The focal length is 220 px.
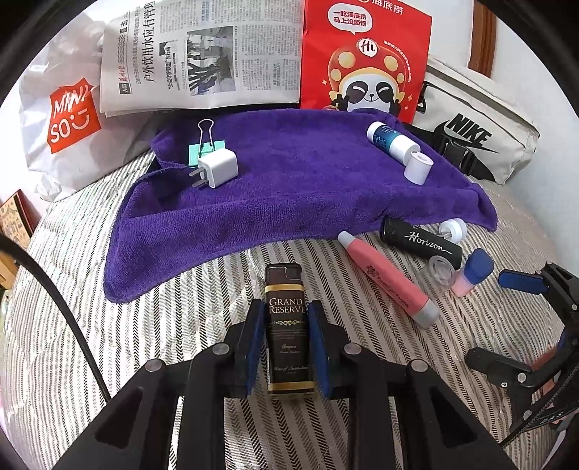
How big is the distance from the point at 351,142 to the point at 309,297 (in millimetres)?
238

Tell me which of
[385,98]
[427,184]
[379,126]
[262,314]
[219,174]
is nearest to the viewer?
[262,314]

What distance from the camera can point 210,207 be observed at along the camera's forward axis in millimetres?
126

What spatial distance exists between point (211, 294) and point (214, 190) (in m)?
0.103

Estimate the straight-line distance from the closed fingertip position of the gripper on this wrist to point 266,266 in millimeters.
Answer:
28

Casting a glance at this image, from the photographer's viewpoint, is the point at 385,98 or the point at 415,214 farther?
the point at 385,98

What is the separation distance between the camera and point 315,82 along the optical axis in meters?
0.250

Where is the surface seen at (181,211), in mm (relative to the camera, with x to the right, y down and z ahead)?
(-63, -24, 123)

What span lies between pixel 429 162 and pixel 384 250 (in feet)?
0.453

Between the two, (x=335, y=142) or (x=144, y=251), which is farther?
(x=335, y=142)

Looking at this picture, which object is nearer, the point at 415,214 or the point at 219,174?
the point at 415,214

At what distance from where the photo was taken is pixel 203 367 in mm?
65

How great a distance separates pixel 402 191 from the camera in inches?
5.79

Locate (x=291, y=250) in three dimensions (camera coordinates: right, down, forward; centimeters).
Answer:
(0.4, -0.1, 15.5)

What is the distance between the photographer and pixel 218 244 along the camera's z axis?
0.144 meters

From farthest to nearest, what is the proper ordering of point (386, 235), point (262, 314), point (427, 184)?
point (427, 184), point (386, 235), point (262, 314)

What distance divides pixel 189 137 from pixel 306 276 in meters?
0.226

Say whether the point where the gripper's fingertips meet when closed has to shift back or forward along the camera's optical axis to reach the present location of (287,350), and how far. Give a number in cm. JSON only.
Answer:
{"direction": "back", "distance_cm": 2.7}

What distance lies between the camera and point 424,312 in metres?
0.112

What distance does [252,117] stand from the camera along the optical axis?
255 mm

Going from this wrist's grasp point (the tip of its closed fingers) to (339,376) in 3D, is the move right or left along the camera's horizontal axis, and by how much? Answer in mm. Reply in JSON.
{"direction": "right", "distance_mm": 19}

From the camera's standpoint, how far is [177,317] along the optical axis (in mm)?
120

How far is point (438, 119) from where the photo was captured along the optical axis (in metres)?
0.287

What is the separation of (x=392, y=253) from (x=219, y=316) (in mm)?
130

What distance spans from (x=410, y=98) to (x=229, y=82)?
30.5 cm

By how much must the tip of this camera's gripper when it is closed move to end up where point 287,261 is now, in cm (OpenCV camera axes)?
(0.1, -2.8, 1.7)

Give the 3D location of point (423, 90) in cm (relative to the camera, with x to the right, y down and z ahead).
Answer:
(25.4, -29.6, 27.0)
